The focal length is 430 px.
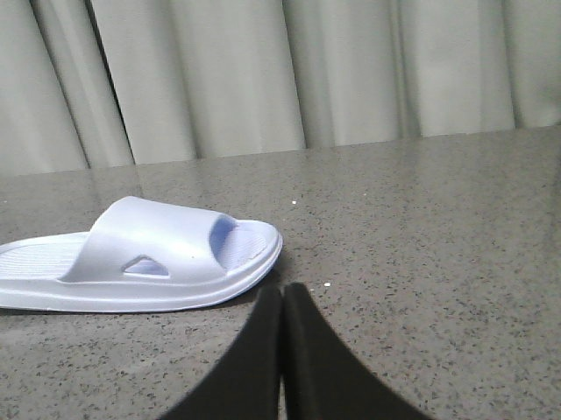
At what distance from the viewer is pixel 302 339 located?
85 mm

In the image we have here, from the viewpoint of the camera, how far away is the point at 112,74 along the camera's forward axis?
24.13 inches

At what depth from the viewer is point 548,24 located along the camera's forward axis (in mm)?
563

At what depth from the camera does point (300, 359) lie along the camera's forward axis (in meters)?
0.08

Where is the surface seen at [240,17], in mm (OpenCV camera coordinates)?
(-58, -246, 577)

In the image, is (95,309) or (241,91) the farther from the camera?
(241,91)

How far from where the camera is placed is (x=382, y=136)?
0.62 meters

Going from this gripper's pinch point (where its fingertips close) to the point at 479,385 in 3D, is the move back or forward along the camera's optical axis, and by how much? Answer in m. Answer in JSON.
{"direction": "forward", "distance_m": 0.086}

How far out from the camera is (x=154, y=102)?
2.050 feet

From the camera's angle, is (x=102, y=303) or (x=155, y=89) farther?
(x=155, y=89)

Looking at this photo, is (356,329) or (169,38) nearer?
(356,329)

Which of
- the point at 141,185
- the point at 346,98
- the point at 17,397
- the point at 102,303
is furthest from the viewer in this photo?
the point at 346,98

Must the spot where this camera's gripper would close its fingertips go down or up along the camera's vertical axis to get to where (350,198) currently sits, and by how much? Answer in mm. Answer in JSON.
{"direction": "up", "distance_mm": 35}

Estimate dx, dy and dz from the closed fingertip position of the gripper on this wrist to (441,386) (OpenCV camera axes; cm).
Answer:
(7.4, 5.6, 8.8)

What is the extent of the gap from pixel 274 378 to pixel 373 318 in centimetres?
19.6

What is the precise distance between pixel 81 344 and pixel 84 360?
1.9 centimetres

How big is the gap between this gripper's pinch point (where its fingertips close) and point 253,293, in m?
0.18

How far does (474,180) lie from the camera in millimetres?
442

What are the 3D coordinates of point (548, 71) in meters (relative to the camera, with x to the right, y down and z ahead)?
(0.359, -0.176, 0.586)

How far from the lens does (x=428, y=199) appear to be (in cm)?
41.1

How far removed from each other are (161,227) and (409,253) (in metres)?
0.18

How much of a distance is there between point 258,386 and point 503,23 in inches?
24.66

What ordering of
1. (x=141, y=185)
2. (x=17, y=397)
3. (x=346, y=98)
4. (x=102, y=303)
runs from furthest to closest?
(x=346, y=98) → (x=141, y=185) → (x=102, y=303) → (x=17, y=397)

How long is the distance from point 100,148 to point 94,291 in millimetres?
429

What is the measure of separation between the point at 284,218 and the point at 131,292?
165 mm

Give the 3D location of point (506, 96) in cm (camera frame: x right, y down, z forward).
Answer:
(30.4, -14.3, 59.1)

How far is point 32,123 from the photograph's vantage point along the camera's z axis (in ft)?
2.14
